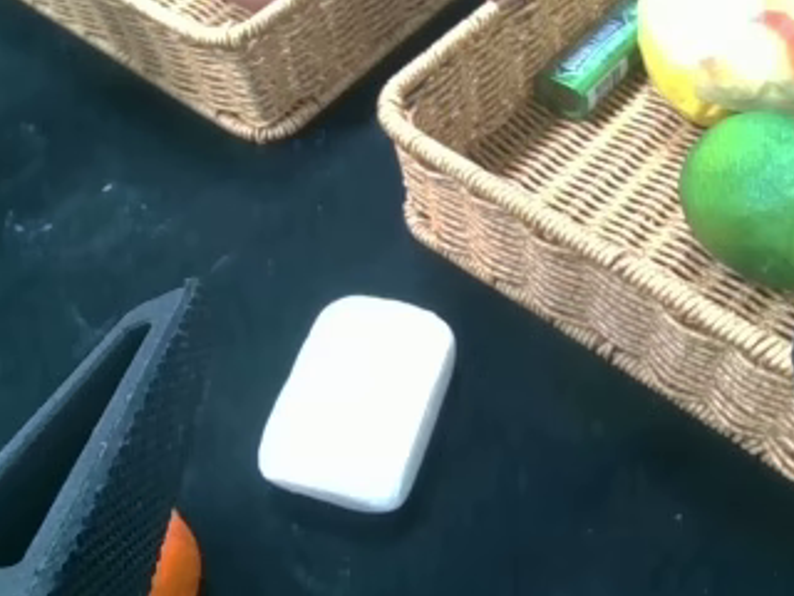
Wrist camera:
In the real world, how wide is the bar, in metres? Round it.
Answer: About 0.06 m.
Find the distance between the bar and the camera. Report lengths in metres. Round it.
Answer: About 0.32 m.
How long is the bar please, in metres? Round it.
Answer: About 0.09 m.
